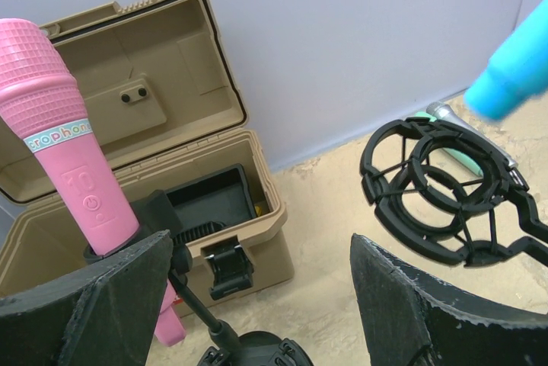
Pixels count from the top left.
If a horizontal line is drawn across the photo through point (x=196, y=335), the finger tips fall above it.
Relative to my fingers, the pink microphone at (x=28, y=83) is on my left.
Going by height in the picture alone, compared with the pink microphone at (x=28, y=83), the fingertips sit lower.
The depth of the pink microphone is 7 inches.
